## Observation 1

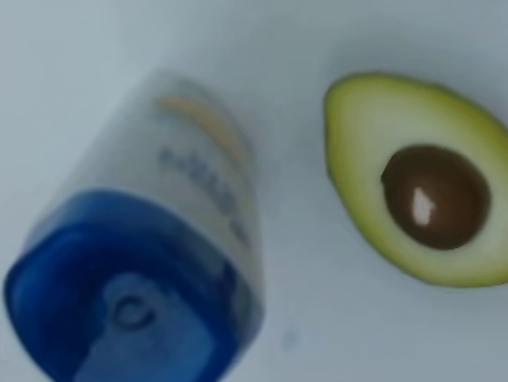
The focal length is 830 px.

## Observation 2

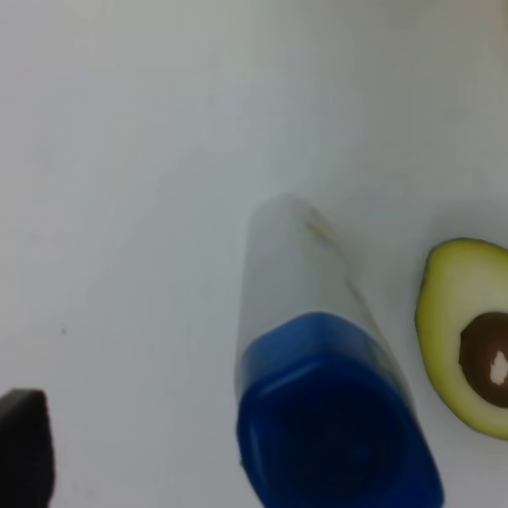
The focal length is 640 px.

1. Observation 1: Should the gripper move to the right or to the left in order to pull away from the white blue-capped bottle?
Right
